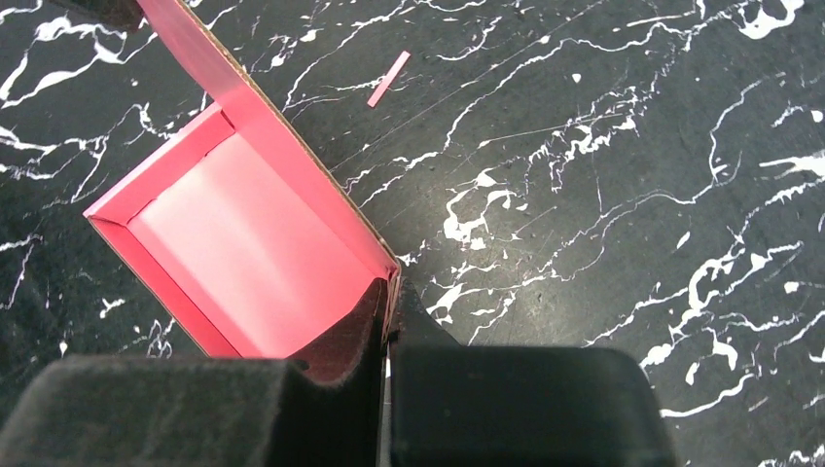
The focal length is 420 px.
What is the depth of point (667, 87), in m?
0.222
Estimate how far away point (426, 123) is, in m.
0.226
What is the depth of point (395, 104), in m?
0.227
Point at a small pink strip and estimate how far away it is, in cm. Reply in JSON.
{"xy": [405, 53], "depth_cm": 22.7}
